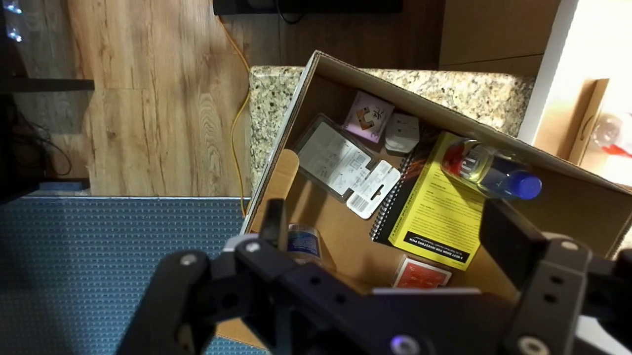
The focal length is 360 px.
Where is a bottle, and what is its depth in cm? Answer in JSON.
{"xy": [484, 166], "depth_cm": 46.9}
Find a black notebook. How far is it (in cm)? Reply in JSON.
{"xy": [411, 165], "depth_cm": 61.6}
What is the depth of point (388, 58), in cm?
141.3
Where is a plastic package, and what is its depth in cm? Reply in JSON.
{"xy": [336, 161], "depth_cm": 59.4}
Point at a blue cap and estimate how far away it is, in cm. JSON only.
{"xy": [525, 184], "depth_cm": 40.9}
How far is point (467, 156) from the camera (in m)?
0.50
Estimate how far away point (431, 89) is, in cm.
60.3
